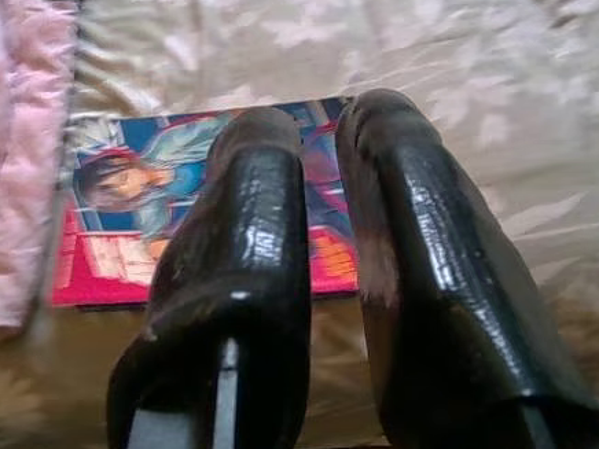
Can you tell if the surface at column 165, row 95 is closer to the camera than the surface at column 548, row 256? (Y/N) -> N.
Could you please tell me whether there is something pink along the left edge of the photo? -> Yes, there is pink fabric there.
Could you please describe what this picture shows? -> Two glossy black gripper fingers reach over a colourful book or magazine with an illustrated character on its cover, lying on pale floral fabric.
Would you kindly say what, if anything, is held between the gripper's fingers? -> Nothing appears to be held between the fingers.
